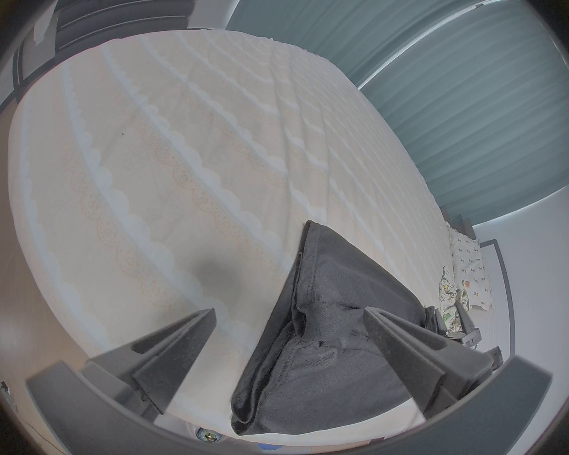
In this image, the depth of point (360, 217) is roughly 26.2 centimeters.
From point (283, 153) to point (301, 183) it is 4.7 centimeters.
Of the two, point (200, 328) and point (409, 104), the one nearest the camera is point (200, 328).
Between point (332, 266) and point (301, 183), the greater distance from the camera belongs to point (301, 183).
